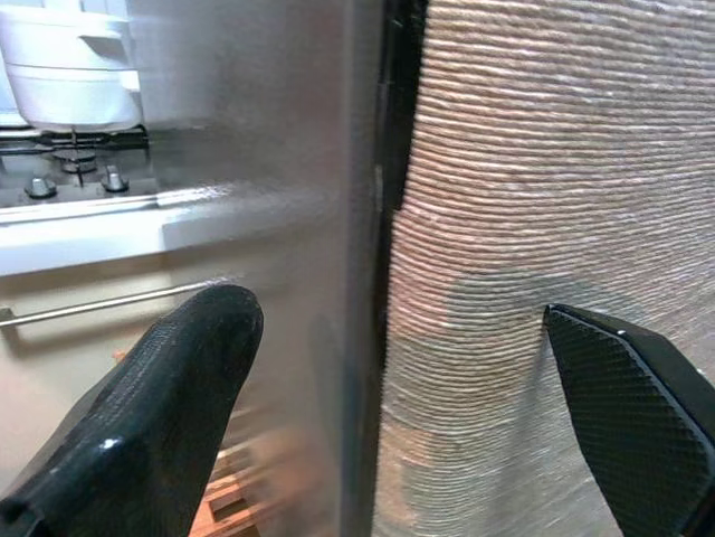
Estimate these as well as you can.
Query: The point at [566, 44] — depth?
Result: Approximately 0.073 m.
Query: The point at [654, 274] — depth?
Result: Approximately 0.114 m.
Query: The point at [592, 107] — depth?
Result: Approximately 0.081 m.
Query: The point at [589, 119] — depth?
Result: Approximately 0.081 m.
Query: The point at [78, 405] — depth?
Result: Approximately 0.062 m.
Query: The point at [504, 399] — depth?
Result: Approximately 0.115 m.
